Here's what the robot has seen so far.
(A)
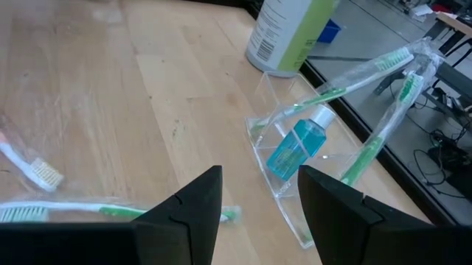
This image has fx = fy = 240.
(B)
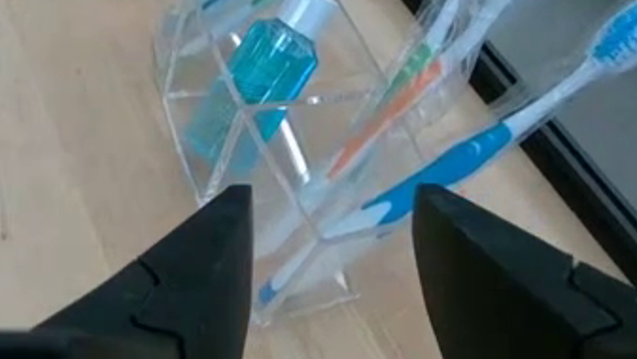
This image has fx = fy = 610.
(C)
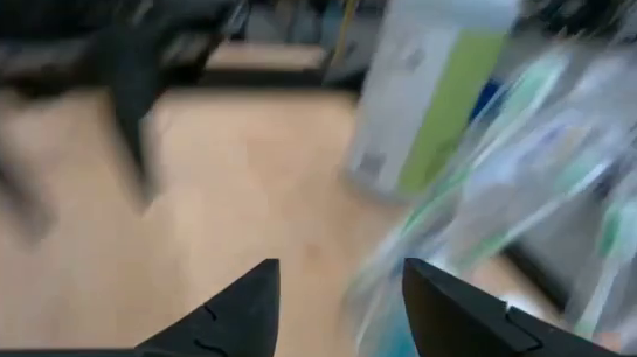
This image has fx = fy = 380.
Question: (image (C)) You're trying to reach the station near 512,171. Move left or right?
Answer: right

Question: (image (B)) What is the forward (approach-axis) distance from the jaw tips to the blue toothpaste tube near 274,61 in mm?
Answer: 163

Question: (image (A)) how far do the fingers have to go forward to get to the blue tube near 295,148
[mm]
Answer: 139

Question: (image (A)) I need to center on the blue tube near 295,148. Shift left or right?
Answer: right

